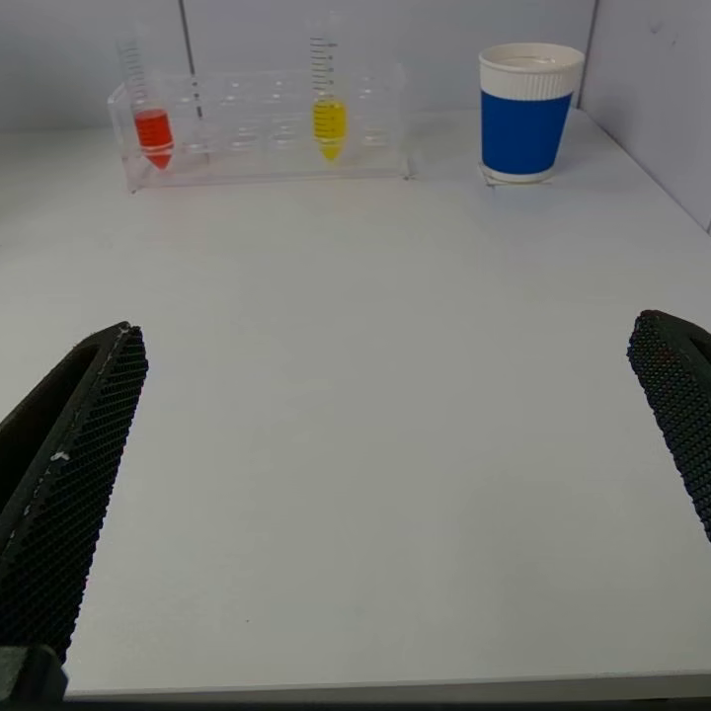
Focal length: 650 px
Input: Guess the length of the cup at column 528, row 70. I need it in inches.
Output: 4.3 in or so.
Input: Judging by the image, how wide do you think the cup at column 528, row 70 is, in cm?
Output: Maybe 6.3 cm.
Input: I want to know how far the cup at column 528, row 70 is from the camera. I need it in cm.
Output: About 45.8 cm.
